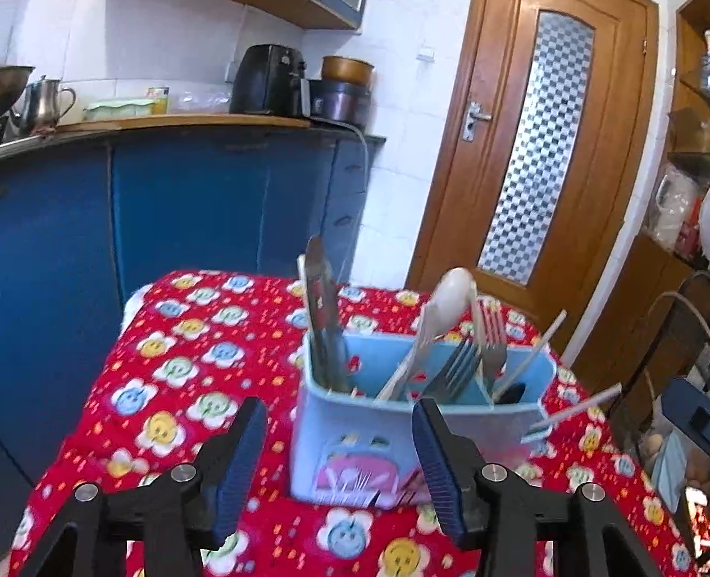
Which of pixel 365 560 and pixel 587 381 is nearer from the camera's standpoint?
pixel 365 560

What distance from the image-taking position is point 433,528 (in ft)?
0.662

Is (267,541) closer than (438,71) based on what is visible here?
Yes

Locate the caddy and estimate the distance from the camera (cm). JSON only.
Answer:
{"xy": [385, 436], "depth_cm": 17.8}

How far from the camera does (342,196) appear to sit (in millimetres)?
1390

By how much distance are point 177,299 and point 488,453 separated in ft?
1.236

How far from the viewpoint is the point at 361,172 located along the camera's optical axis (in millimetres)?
1467

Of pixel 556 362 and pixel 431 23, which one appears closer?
pixel 556 362

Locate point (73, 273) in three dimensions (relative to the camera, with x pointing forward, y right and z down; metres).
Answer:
(0.466, -0.496, -0.038)

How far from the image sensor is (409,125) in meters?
1.428

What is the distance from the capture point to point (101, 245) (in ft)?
1.669

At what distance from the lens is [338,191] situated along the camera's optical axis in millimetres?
1337

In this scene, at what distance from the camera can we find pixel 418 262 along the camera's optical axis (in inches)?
64.51

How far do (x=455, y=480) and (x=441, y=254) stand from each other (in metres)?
1.567

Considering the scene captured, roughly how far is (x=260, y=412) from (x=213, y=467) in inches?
1.31

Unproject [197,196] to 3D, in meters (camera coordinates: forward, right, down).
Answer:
(0.701, -0.348, -0.210)

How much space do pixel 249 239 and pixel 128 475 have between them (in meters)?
0.814

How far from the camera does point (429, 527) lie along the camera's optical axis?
0.203m
